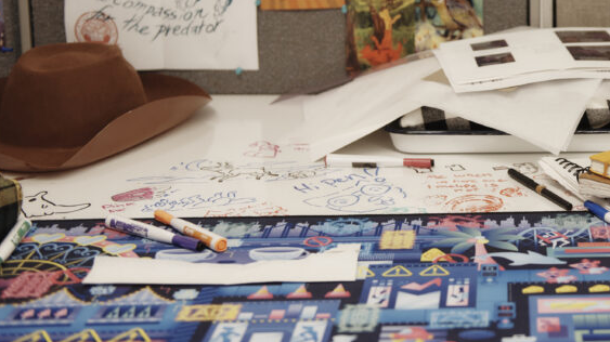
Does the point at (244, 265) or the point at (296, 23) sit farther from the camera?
point at (296, 23)
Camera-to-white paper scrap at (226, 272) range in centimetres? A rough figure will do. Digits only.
154
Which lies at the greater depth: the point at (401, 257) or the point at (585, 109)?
point at (585, 109)
